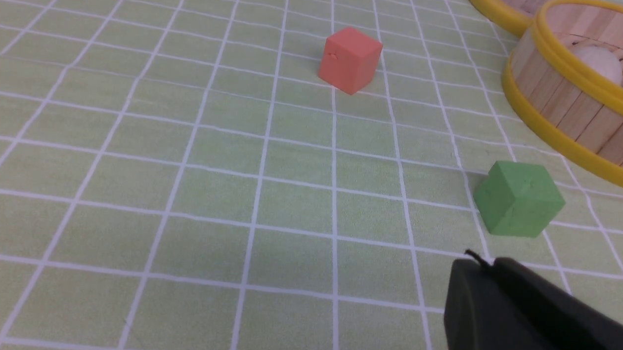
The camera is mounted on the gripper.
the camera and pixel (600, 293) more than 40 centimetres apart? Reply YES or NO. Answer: NO
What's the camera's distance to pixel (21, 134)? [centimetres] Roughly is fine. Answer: It's 28 centimetres away.
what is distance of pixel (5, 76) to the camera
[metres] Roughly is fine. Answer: Depth: 0.31 metres.
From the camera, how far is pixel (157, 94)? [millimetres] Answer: 331 millimetres, roughly.
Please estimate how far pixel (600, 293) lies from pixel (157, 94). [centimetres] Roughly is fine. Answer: approx 33 centimetres
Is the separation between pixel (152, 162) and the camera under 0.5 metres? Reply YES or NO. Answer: YES
